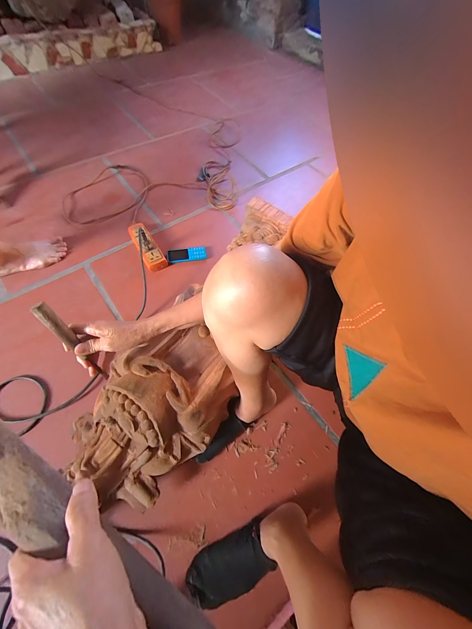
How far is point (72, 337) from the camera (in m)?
0.397
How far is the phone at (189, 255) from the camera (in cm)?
80.7
